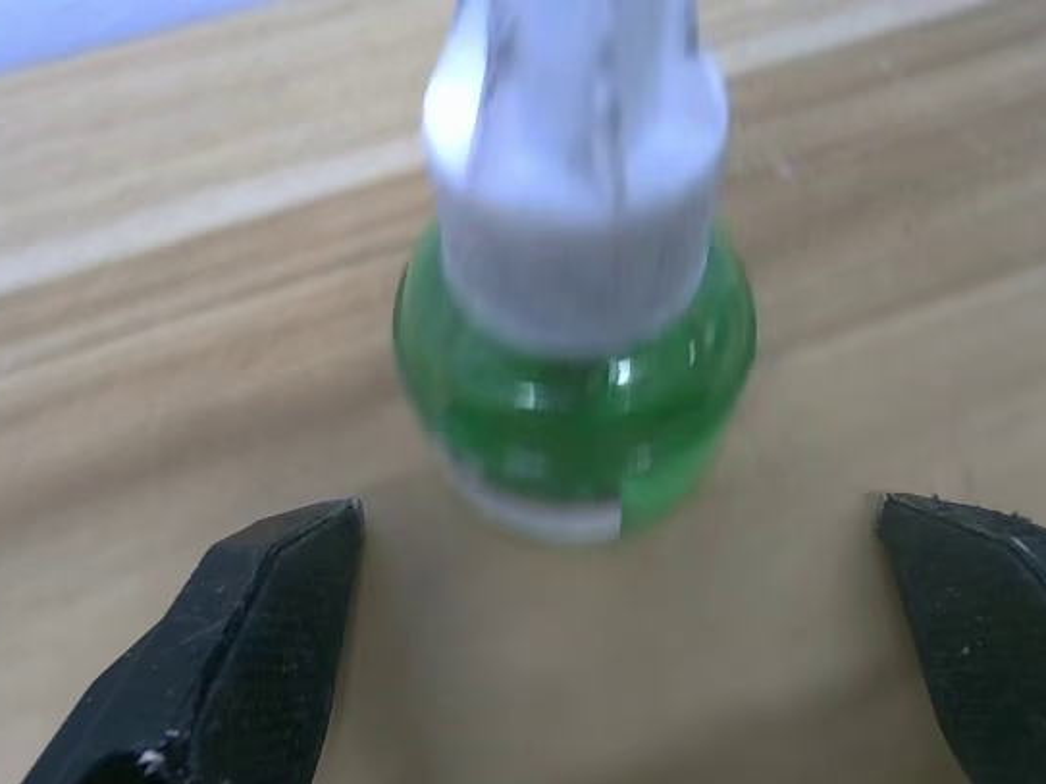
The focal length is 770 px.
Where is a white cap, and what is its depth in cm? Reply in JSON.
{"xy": [549, 126], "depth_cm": 5.1}
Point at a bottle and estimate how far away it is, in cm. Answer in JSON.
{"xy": [575, 318], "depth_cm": 6.3}
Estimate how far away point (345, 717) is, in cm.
9.4
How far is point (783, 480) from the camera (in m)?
0.107
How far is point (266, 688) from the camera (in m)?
0.069
